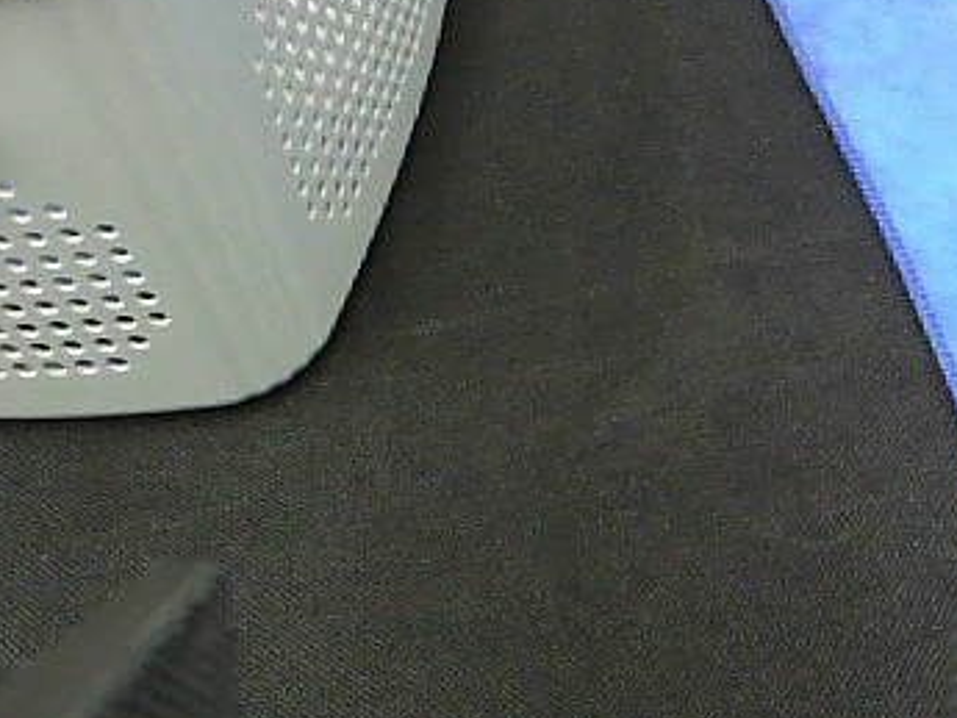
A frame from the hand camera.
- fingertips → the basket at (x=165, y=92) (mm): 283
